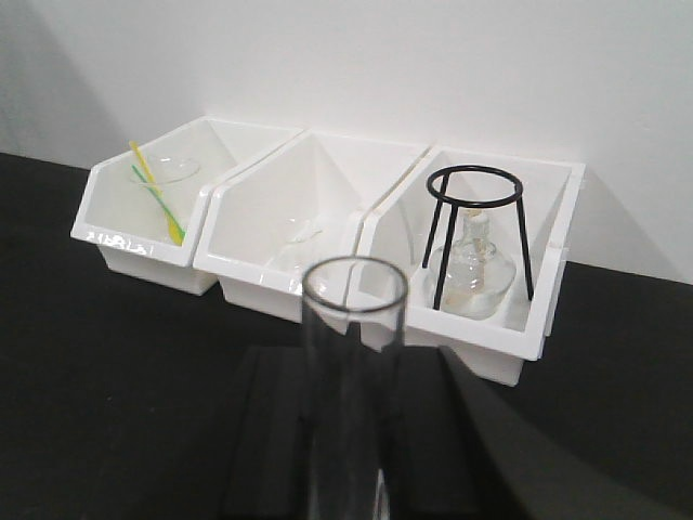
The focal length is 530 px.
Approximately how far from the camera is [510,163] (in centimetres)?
56.2

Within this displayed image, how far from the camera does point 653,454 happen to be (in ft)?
1.248

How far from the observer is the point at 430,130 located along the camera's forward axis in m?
0.595

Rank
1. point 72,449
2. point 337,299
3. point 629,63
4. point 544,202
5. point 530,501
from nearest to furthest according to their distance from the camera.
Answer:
1. point 530,501
2. point 337,299
3. point 72,449
4. point 629,63
5. point 544,202

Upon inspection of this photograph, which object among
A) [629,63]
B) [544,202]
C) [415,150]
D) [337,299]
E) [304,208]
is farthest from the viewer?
[304,208]

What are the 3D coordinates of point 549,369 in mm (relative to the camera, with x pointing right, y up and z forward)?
(170, -106, 454)

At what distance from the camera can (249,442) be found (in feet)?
0.286

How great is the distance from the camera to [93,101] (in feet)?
2.626

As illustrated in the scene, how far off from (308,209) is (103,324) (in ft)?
0.853

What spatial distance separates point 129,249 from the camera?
1.764 feet

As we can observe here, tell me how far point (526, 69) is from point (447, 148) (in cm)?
11.1

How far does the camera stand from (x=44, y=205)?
0.771 m

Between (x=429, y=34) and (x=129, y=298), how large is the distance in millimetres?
411

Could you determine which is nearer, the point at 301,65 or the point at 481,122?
the point at 481,122

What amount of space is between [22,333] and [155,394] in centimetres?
18.0

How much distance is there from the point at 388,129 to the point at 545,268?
282mm

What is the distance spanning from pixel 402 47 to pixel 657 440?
0.422m

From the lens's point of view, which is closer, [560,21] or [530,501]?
[530,501]

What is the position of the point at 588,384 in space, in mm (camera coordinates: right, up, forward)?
(195, -113, 440)

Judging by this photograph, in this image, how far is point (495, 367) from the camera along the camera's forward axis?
0.431 m

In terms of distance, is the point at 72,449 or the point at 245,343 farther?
the point at 245,343

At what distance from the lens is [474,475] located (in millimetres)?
83

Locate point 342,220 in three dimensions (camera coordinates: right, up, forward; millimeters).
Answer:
(-5, 29, 674)
